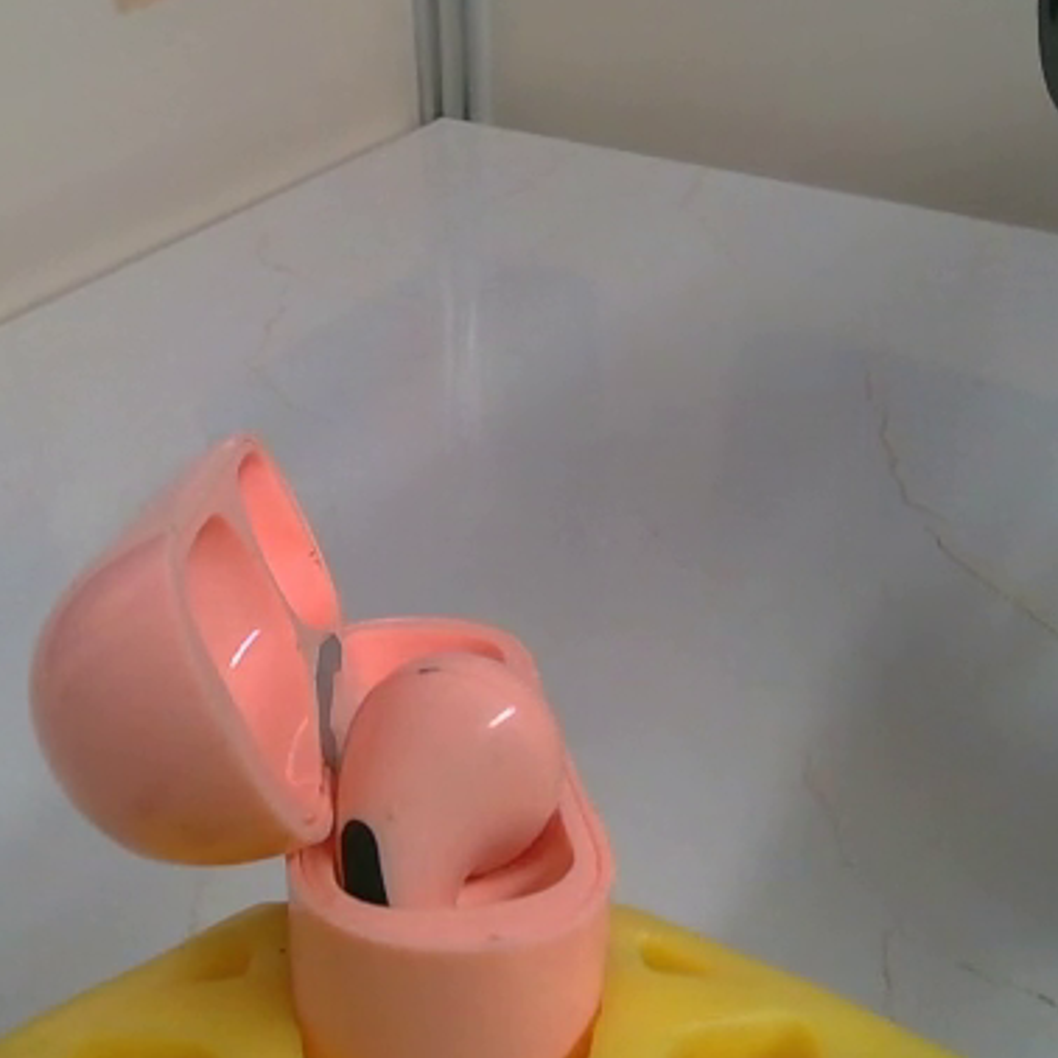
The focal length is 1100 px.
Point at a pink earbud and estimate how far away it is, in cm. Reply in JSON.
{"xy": [452, 743], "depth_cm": 7.5}
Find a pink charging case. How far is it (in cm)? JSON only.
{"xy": [186, 706], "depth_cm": 7.0}
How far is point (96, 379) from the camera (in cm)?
50.0
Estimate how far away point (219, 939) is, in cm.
8.4
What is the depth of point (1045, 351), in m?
0.47
